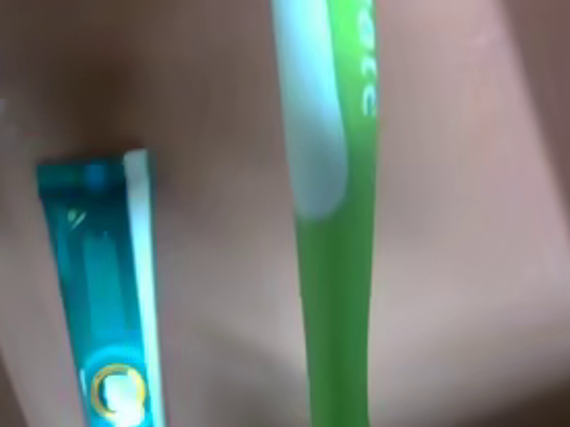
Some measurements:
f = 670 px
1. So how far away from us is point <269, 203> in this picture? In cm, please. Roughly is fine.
The distance from the camera to point <269, 203> comes out to 21cm.
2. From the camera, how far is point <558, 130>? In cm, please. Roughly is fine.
The camera depth at point <558, 130> is 21cm.
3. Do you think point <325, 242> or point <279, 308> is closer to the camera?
Between point <279, 308> and point <325, 242>, the nearer to the camera turns out to be point <325, 242>.
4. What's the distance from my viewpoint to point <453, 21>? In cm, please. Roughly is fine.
Relative to the camera, point <453, 21> sits at a depth of 22cm.
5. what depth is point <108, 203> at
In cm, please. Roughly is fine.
In this image, the depth of point <108, 203> is roughly 20cm.
